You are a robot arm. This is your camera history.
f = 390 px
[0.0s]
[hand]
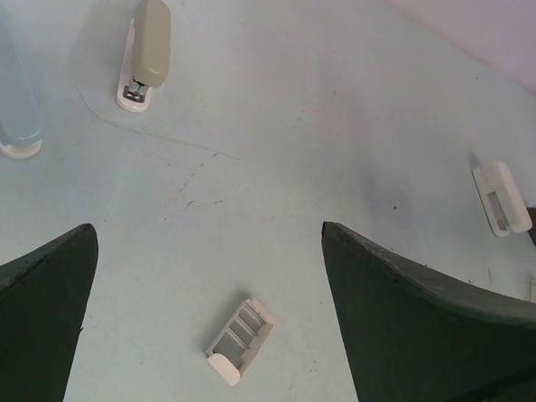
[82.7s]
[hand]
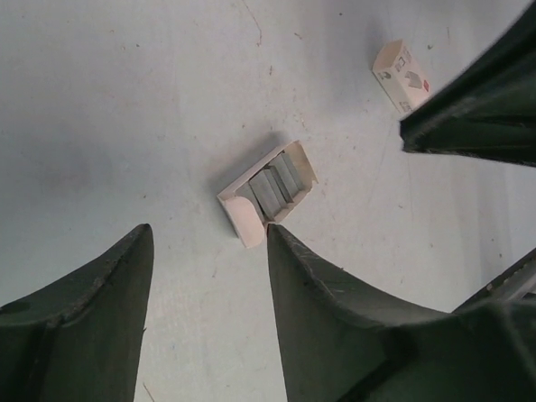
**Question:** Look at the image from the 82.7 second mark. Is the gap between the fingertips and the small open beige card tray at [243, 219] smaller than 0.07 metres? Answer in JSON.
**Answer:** {"value": true}

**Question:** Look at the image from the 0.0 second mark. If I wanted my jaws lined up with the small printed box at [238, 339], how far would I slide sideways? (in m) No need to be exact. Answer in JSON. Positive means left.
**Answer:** {"left_m": -0.02}

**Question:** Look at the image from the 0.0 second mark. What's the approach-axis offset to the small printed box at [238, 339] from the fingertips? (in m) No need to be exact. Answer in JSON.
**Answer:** {"value_m": 0.02}

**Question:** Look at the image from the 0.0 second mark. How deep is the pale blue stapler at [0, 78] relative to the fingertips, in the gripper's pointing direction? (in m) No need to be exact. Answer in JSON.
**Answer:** {"value_m": 0.14}

